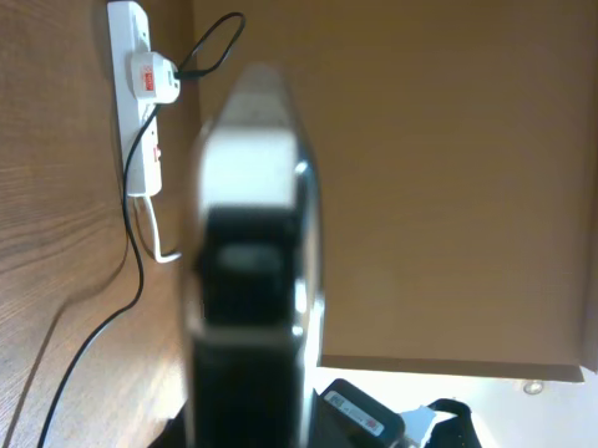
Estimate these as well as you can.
Prompt: From this vantage point, how far off is the surface at (x=446, y=239)?
A) 176.5cm
B) 83.9cm
C) 370.9cm
Response: B) 83.9cm

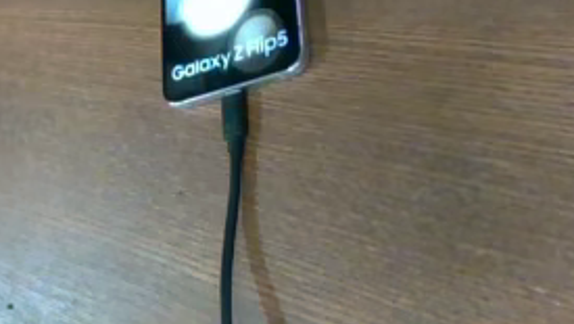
Prompt: From this vantage point, how far off is the surface at (x=568, y=180)?
A) 13.1cm
B) 21.8cm
C) 36.4cm
Response: B) 21.8cm

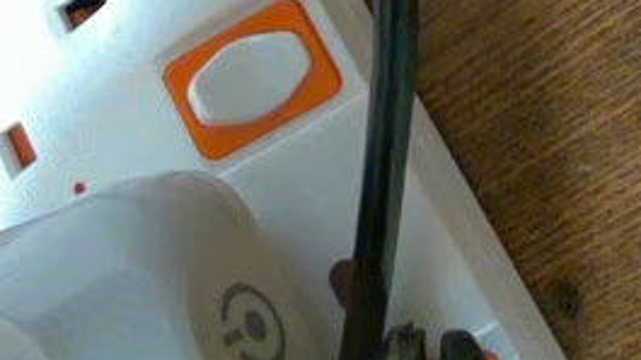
Prompt: From this vantage point, how far off is the surface at (x=233, y=339)?
A) 13.0cm
B) 8.7cm
Response: B) 8.7cm

